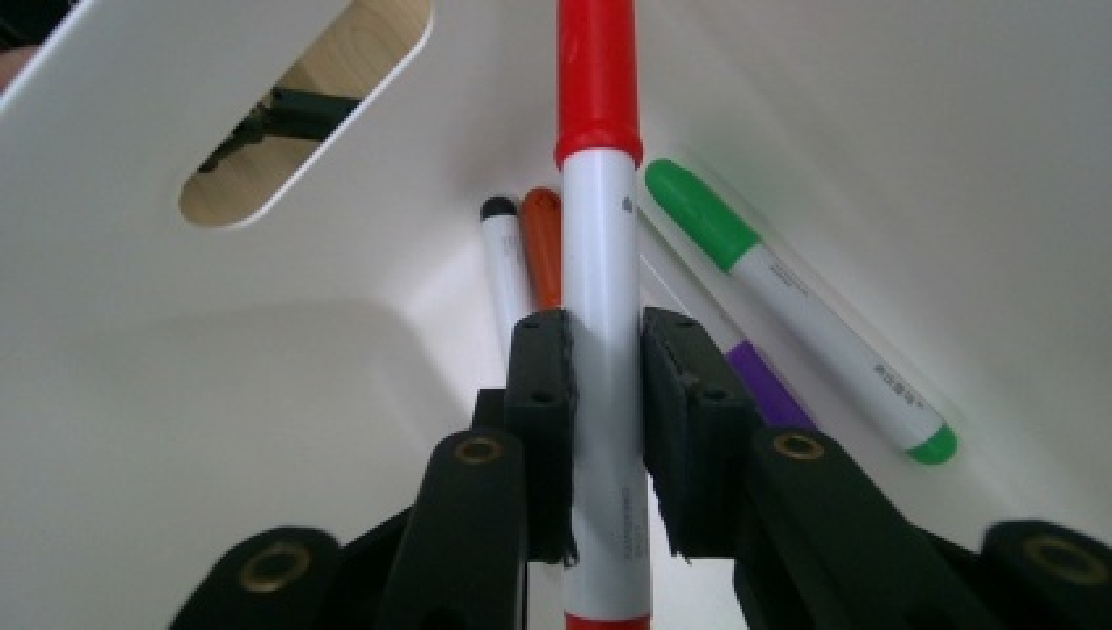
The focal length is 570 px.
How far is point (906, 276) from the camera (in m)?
0.172
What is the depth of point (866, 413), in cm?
18.3
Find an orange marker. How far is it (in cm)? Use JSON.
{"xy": [538, 213], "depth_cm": 20.9}
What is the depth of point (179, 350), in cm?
15.5
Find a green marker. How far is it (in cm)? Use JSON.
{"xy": [906, 418], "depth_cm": 17.5}
